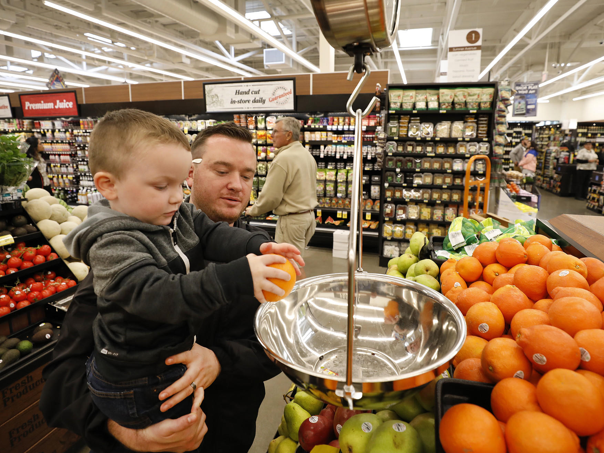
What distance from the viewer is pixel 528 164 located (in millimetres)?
8884

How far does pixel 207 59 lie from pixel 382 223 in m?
10.1

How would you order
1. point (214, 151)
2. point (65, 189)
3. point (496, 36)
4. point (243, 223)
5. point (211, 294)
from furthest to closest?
point (496, 36) > point (65, 189) > point (243, 223) > point (214, 151) > point (211, 294)

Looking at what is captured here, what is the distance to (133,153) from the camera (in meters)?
0.88

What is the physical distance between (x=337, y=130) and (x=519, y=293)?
17.1 feet

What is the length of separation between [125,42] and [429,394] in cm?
1402

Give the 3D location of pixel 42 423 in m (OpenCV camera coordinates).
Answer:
(-1.49, 1.13, 2.06)

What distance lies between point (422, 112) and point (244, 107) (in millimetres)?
3093

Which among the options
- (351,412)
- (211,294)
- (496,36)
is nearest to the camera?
(211,294)

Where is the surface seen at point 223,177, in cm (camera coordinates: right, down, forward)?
(-32, -20, 146)

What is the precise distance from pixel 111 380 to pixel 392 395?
2.40 ft

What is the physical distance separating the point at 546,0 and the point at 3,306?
12.2 metres

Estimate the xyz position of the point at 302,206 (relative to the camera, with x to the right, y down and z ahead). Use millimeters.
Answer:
(13, -232, 4130)

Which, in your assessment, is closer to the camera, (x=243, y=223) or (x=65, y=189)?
(x=243, y=223)

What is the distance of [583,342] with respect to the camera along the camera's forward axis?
71 cm

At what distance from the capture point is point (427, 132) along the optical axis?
502 centimetres

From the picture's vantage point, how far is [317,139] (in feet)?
19.7

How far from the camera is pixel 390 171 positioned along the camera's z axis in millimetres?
5246

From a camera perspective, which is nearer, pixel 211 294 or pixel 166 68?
pixel 211 294

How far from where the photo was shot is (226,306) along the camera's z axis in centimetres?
116

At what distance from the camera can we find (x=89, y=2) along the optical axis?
30.0 feet

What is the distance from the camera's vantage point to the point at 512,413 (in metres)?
0.68
